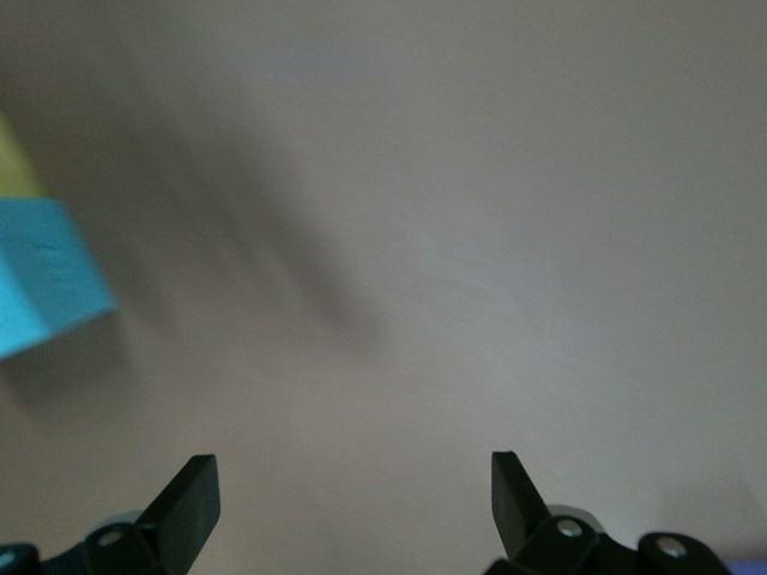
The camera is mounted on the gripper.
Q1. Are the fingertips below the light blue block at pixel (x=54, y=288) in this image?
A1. yes

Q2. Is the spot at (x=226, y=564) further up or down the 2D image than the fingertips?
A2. down

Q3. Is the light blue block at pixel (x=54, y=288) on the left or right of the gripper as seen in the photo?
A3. left

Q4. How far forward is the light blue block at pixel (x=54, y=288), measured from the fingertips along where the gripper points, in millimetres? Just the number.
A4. 41

